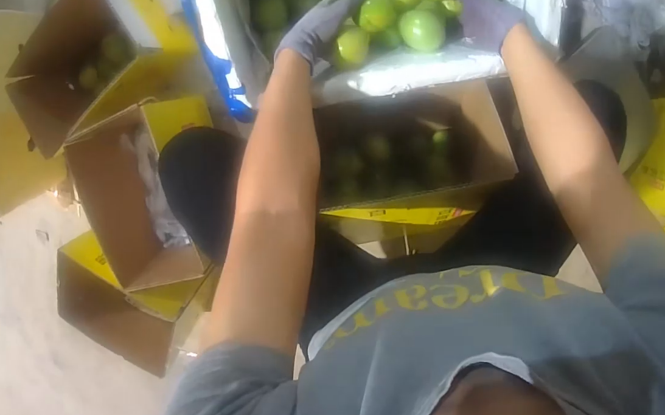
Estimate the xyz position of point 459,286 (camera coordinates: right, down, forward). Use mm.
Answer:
(93, 61, 263)

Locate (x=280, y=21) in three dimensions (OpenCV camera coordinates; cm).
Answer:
(-8.0, -26.8, 49.2)

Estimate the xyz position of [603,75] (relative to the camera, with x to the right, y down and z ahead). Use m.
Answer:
(0.532, -0.245, 0.558)

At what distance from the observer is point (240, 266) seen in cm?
28.1

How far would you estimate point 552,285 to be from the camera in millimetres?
224

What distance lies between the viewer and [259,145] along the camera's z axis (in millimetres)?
351

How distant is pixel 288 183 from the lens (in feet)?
1.126

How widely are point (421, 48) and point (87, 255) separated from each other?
2.143ft

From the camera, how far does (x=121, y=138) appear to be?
65.7 cm

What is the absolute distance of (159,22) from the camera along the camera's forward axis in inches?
23.90

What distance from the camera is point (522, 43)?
13.73 inches

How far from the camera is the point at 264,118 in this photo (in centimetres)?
36.1

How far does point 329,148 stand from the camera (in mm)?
634
